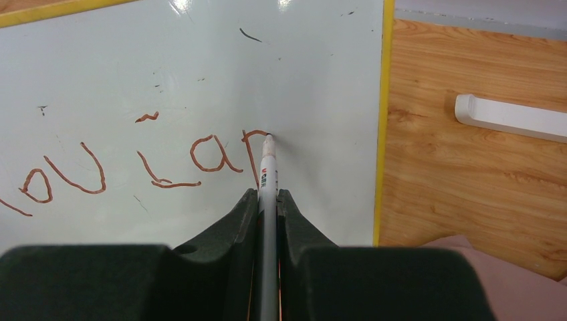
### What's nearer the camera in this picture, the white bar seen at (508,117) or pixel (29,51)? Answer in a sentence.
In the depth comparison of the white bar seen at (508,117) and pixel (29,51), the closer one is pixel (29,51).

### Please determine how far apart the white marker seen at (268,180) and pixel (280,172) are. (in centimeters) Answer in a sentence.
Taking depth into account, the white marker seen at (268,180) and pixel (280,172) are 6.1 centimeters apart.

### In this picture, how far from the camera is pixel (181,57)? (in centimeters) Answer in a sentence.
Relative to the camera, pixel (181,57) sits at a depth of 15.7 centimeters.

